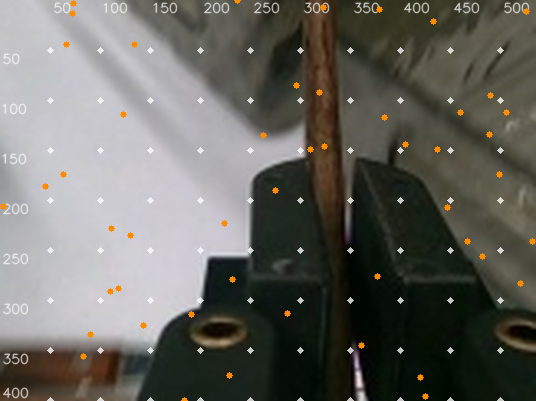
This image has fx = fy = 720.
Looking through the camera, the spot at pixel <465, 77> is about 273mm away.
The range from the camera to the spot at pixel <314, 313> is 73mm.
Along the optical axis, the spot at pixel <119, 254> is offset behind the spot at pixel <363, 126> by 42mm.
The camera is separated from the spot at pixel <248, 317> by 71mm.
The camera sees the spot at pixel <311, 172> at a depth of 96mm.
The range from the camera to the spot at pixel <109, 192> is 267mm.
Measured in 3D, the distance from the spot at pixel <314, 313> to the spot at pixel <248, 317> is 7mm.
